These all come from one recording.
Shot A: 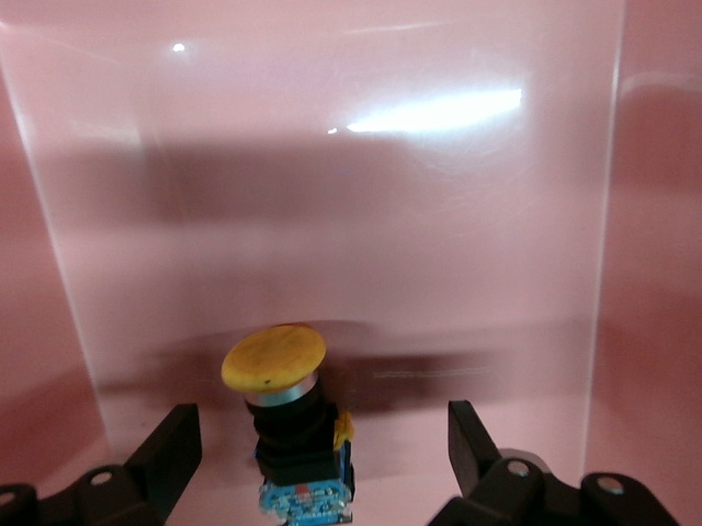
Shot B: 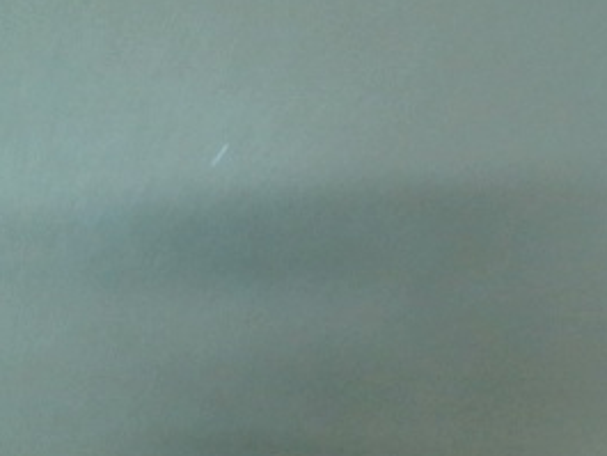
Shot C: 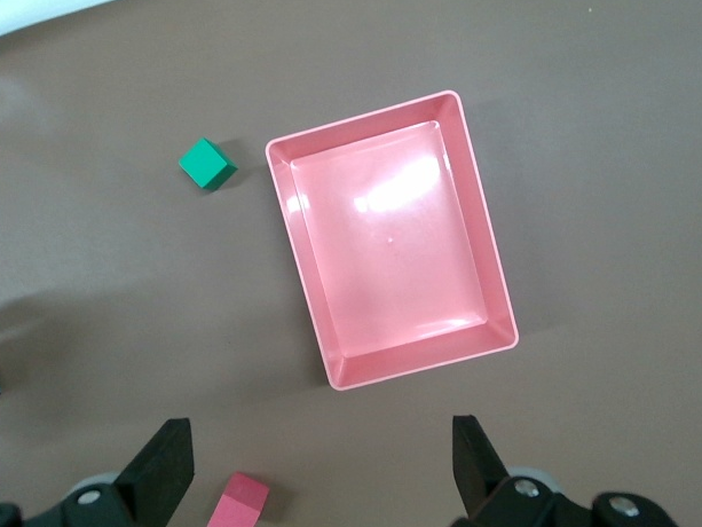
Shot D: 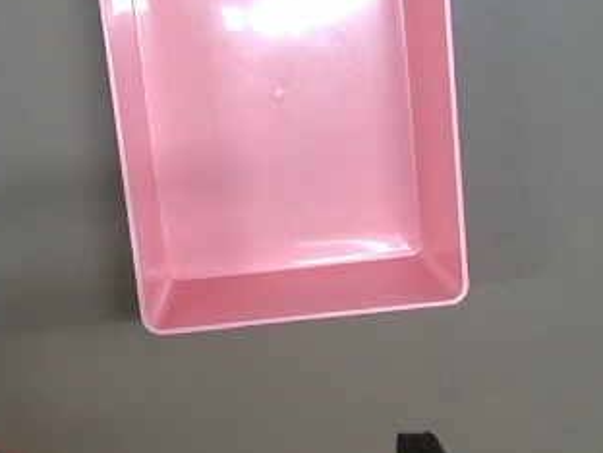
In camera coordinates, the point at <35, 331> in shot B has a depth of 32.3 cm.
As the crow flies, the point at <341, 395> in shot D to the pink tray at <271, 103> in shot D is 26.6 cm.
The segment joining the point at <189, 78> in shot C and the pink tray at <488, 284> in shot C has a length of 50.8 cm.
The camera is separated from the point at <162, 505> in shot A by 12.0 cm.
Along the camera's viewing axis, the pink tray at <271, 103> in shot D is 61.7 cm out.
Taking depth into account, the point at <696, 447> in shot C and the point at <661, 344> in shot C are 16.3 cm apart.
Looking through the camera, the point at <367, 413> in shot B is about 28.3 cm away.
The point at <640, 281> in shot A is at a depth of 14.2 cm.
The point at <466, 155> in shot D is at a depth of 64.1 cm.
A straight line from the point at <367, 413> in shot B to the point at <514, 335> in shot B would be 5.5 cm long.
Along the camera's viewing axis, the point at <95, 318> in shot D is 64.8 cm out.
